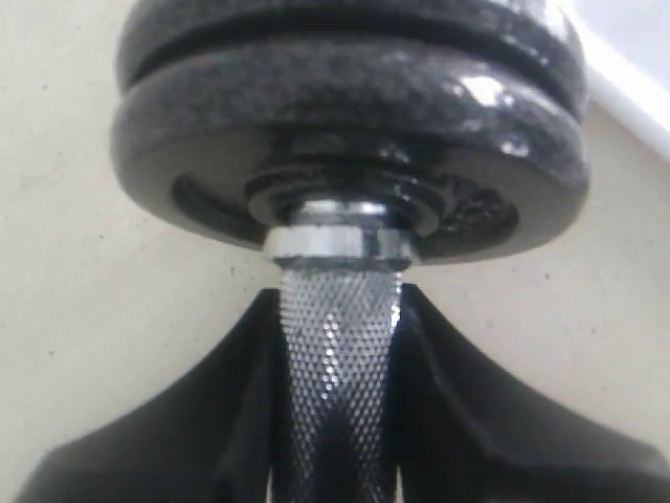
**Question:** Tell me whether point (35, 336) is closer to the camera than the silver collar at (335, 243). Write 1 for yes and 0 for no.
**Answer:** 0

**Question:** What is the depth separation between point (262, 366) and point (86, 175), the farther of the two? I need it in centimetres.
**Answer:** 8.8 cm.

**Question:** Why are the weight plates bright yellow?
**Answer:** They aren't yellow; they're black.

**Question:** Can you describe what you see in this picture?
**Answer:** A dumbbell with black weight plates and a textured metal handle is seen close up between two dark gripper fingers, over a pale speckled surface.

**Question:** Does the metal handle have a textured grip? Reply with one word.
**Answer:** Yes

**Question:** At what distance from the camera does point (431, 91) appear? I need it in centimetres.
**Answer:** 6.6 cm.

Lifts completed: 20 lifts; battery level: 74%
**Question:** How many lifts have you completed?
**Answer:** I have completed 20 lifts.

